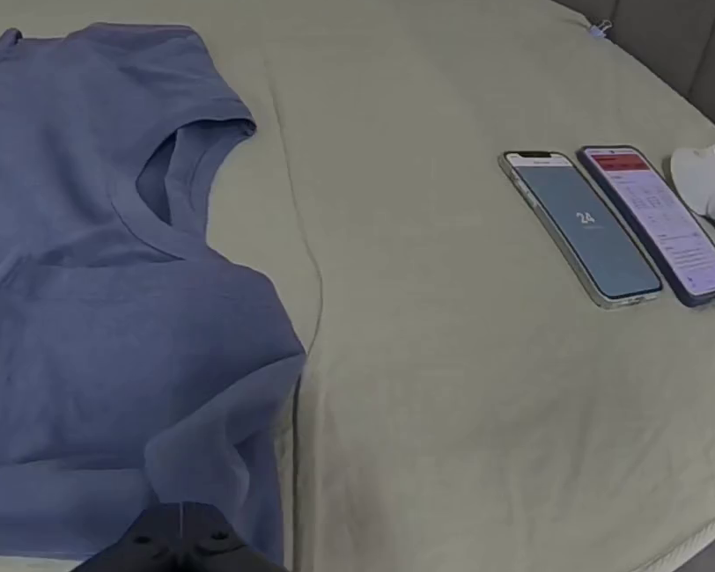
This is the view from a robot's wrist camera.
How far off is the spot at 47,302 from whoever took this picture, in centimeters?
It's roughly 21.2 cm from the lens.
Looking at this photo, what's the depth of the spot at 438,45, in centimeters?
It's about 50.6 cm away.
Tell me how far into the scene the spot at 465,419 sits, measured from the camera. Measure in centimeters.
Depth: 23.2 cm.
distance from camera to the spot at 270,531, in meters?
Around 0.173 m.
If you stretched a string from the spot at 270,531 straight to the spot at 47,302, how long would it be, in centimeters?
It's about 15.4 cm.
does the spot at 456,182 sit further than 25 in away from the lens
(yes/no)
No
